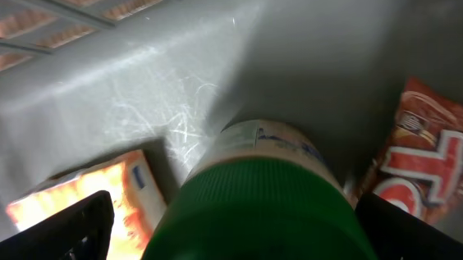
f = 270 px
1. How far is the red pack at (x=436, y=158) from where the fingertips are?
Approximately 9.9 centimetres.
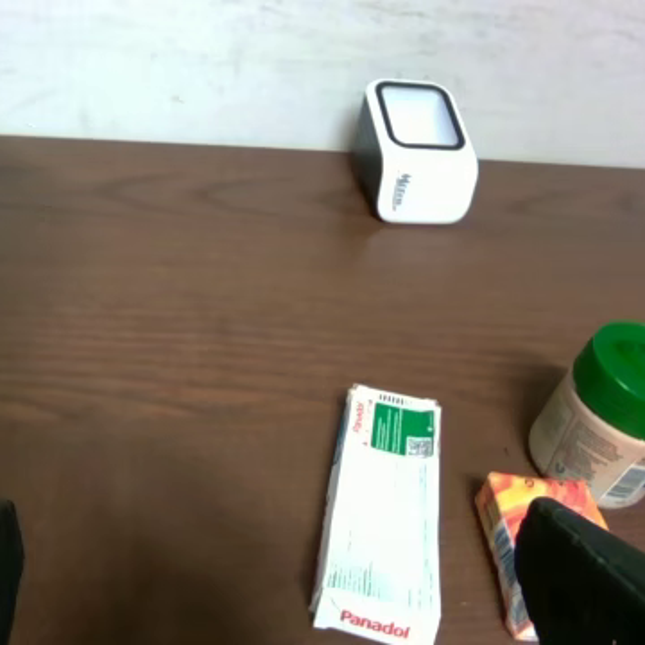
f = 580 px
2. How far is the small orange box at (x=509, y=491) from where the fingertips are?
Approximately 23.1 centimetres.
